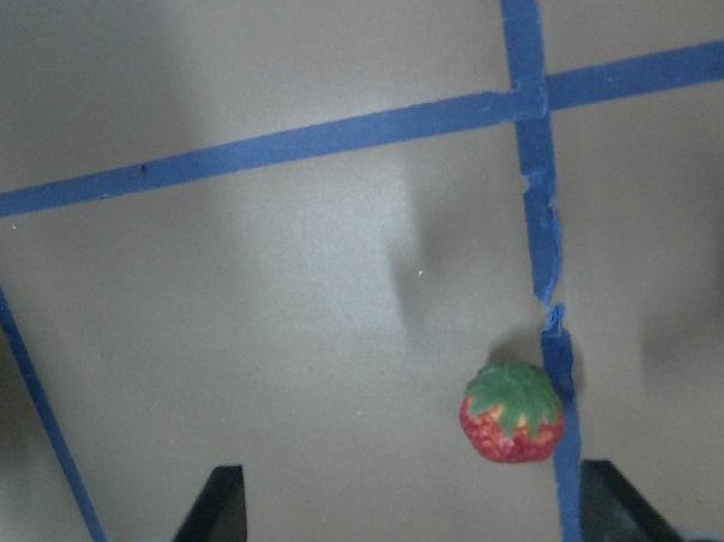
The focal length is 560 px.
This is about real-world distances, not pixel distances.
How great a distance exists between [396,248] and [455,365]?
0.151 feet

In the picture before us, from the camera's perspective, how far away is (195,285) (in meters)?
0.216

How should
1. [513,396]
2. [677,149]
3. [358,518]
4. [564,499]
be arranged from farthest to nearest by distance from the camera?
[358,518]
[564,499]
[513,396]
[677,149]

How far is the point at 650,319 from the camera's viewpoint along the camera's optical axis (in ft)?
0.551

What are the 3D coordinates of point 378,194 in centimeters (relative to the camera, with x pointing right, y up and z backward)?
(0.5, 2.5, -18.2)

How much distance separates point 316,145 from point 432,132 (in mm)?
39

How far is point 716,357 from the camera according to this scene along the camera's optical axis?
0.166 m

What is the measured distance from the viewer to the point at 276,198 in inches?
7.61

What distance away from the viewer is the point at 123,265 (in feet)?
0.735

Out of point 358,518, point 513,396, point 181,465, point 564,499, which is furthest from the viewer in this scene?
point 181,465

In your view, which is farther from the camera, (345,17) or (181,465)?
(181,465)

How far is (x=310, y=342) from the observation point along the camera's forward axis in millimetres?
209

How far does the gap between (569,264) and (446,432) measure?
77mm

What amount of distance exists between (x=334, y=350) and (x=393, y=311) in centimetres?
2.9

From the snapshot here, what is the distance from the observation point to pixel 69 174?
21.7 centimetres

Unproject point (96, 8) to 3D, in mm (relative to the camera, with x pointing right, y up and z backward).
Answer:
(-90, 89, -191)

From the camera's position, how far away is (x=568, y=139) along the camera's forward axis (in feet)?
0.521

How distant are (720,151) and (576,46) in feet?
0.157

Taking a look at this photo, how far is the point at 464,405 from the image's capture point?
184mm

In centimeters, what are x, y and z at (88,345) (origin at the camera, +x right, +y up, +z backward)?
(-12.0, -3.3, -24.5)

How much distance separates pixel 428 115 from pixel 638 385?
10.8 cm

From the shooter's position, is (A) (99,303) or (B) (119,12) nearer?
(B) (119,12)

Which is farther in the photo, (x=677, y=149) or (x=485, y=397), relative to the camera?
(x=485, y=397)
